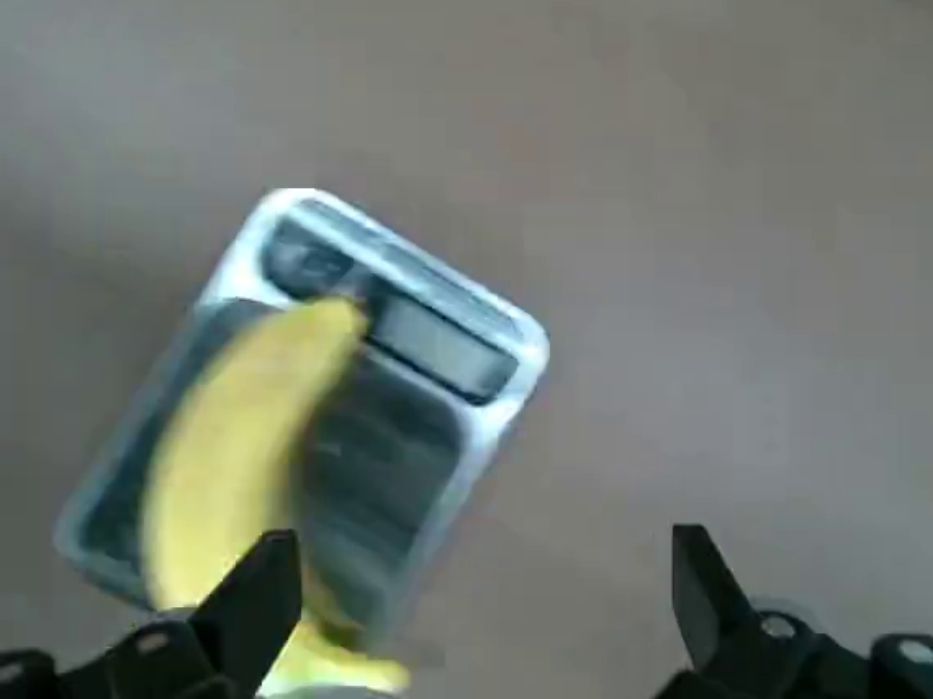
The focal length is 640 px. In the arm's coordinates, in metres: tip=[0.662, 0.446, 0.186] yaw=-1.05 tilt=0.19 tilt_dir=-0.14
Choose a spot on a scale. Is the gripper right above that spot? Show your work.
Scale: pixel (328, 403)
Where the gripper would land: (473, 433)
Error right in the picture ≈ -0.067 m
Error up in the picture ≈ 0.016 m
Picture right, in the arm's axes = (cos(yaw), sin(yaw)) = (cos(-1.05), sin(-1.05)) = (0.498, -0.867)
Picture up, in the arm's axes = (-sin(yaw), cos(yaw)) = (0.867, 0.498)
Move = error right · picture right + error up · picture up = -0.067 · (0.498, -0.867) + 0.016 · (0.867, 0.498) = (-0.019, 0.066) m
New position = tip + move = (0.662, 0.446) + (-0.019, 0.066) = (0.643, 0.512) m
Distance to move = √((-0.019)² + 0.066²) = 0.069 m
Lined up (within 0.02 m)? 0.069 ≥ 0.02, so no
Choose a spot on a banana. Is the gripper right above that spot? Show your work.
Banana: pixel (229, 454)
Where the gripper would land: (473, 433)
Error right in the picture ≈ -0.101 m
Error up in the picture ≈ -0.001 m
Picture right, in the arm's axes = (cos(yaw), sin(yaw)) = (cos(-1.05), sin(-1.05)) = (0.498, -0.867)
Picture up, in the arm's axes = (-sin(yaw), cos(yaw)) = (0.867, 0.498)
Move = error right · picture right + error up · picture up = -0.101 · (0.498, -0.867) + (-0.001) · (0.867, 0.498) = (-0.051, 0.087) m
New position = tip + move = (0.662, 0.446) + (-0.051, 0.087) = (0.611, 0.533) m
Distance to move = √((-0.051)² + 0.087²) = 0.101 m
Lined up (within 0.02 m)? 0.101 ≥ 0.02, so no
